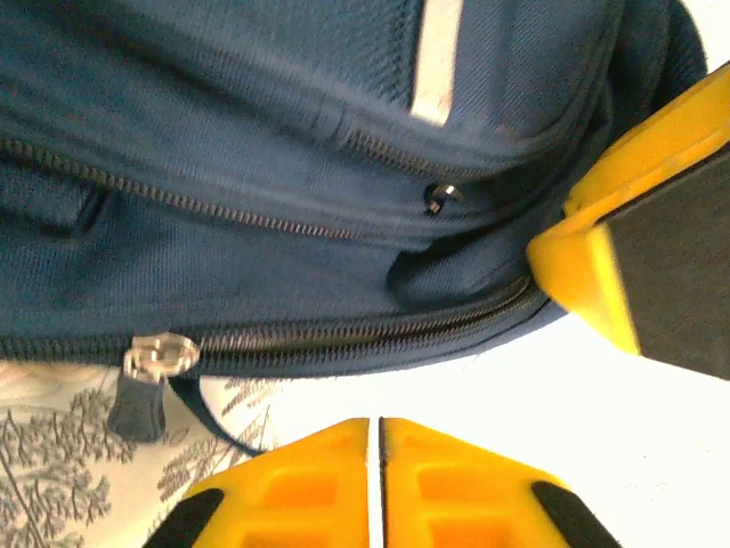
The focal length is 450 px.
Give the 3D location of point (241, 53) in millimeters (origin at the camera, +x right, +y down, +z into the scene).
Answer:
(-24, -42, 83)

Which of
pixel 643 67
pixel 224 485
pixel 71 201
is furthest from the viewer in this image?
pixel 643 67

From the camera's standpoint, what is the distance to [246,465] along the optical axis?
7.1 cm

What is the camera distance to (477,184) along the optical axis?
0.435ft

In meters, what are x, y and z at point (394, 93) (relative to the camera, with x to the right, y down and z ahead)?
(0.005, -0.039, 0.096)

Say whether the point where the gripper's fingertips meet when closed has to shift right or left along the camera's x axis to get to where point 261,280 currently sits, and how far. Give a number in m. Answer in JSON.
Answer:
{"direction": "left", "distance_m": 0.028}

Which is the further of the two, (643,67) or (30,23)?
(643,67)

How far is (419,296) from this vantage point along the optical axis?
0.126 m

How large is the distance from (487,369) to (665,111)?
4.21 inches

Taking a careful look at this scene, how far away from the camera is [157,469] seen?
0.415ft

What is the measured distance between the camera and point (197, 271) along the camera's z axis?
10.0cm

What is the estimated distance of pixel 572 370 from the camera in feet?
0.630

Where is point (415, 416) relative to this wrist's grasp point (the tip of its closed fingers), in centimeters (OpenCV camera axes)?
(1.5, 1.7, 6.6)

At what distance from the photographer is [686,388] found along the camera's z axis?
21.7 centimetres

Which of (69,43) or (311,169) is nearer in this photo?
(69,43)

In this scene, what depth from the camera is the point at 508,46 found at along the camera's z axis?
11.4 centimetres

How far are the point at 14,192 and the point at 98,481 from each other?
80mm

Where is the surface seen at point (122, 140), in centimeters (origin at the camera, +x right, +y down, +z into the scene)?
(-4.8, -2.6, 8.6)

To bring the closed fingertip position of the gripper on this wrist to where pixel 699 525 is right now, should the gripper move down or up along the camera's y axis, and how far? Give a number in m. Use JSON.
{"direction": "down", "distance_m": 0.078}

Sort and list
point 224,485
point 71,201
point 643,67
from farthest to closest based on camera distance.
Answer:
point 643,67 → point 71,201 → point 224,485

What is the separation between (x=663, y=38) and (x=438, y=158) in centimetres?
12.5

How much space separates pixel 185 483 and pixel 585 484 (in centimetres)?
15.3

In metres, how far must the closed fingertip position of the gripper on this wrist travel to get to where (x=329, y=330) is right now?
0.029

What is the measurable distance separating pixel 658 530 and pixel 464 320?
0.492 ft

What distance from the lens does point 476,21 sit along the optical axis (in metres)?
0.108

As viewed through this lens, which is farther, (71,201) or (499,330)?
(499,330)

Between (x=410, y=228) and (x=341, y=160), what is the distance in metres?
0.029
